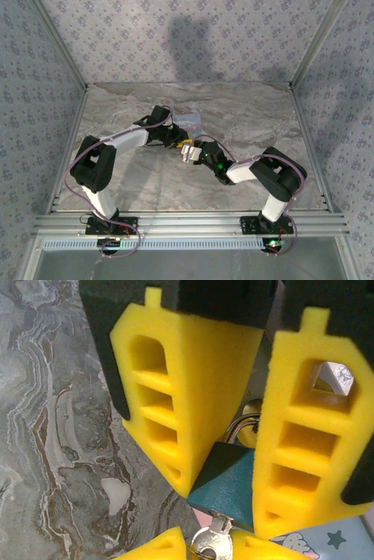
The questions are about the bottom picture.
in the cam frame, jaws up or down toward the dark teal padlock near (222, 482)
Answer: To be aimed dead at the dark teal padlock near (222, 482), I should move in my camera view up.
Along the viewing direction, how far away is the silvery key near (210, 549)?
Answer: The estimated depth of the silvery key near (210, 549) from the camera is 8.7cm.
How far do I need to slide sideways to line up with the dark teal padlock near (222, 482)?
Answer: The arm's lateral step to align the jaws with the dark teal padlock near (222, 482) is 0.4cm right.
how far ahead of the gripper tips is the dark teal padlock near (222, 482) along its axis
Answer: Along where the gripper points, the separation between its tips and the dark teal padlock near (222, 482) is 0.8cm.
